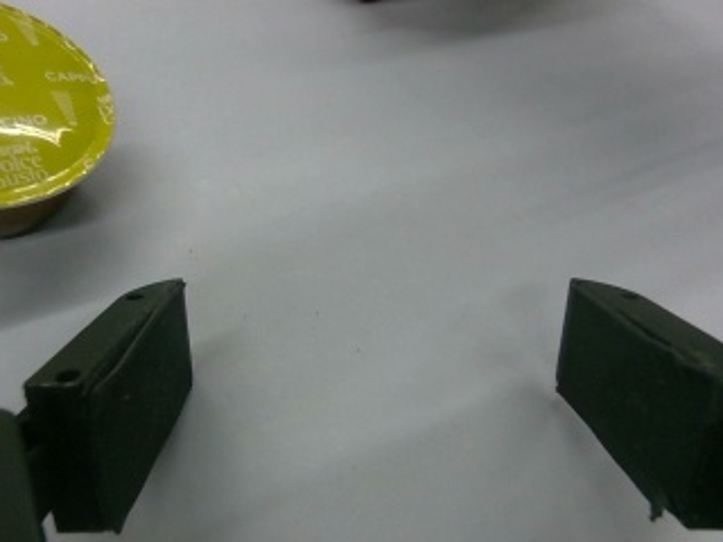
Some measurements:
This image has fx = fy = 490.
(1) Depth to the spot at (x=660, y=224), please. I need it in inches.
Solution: 5.5 inches.
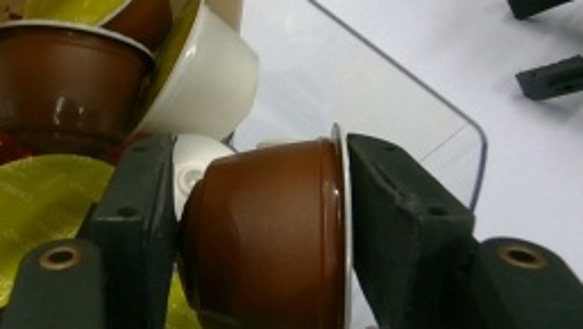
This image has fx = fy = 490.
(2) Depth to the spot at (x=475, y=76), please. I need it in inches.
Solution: 14.6 inches.
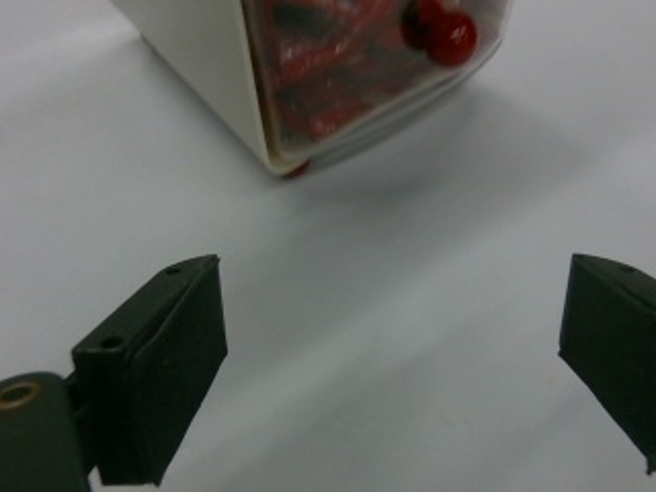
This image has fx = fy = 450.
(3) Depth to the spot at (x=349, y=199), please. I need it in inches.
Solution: 7.1 inches.
